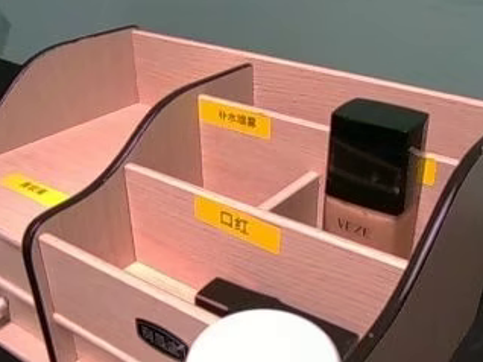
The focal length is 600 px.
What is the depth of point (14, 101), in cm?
36.6
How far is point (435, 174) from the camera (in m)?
0.272
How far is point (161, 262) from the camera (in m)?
0.324
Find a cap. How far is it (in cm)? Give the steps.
Location: (375, 134)
Edge pixels: (362, 205), (382, 102)
Size in pixels = sqrt((382 - 362)^2 + (205 - 102)^2) = 105 px
Actual size: about 4.6 cm
Depth = focal length * actual size / size in pixels = 600 * 4.6 / 105 = 26.3 cm
